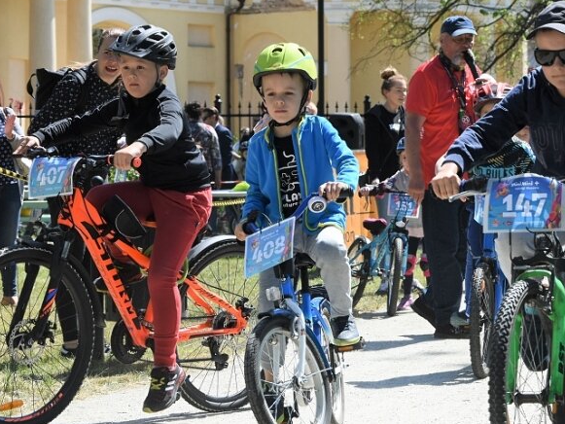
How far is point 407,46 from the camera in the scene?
44332 mm

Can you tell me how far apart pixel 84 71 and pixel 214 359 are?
10.5 ft

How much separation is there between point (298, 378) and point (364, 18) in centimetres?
3580

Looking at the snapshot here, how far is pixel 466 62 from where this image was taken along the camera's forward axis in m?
16.2

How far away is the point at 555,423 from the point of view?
8.83 meters

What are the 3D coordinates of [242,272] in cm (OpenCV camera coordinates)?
(-21, 32, 1255)

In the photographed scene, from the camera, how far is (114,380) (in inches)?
549

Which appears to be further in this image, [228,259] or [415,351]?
[415,351]

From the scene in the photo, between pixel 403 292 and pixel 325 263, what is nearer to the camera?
pixel 325 263

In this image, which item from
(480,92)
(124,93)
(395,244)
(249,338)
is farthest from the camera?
(395,244)

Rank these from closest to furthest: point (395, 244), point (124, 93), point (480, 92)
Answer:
point (124, 93) → point (480, 92) → point (395, 244)

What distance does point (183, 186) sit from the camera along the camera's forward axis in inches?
464

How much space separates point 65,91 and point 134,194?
2986 millimetres

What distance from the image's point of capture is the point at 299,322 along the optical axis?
10.4 metres

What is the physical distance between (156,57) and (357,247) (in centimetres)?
964

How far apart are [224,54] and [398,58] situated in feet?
37.5

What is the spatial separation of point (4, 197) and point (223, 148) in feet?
54.0

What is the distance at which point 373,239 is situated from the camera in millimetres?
20514

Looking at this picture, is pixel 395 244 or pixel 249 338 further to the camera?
pixel 395 244

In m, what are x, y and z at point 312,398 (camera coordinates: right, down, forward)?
(0.13, 0.83, 10.78)

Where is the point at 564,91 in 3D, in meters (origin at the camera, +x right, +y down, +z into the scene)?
(1.14, -0.49, 9.79)

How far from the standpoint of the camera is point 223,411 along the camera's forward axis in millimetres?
12531

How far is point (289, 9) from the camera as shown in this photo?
65357mm
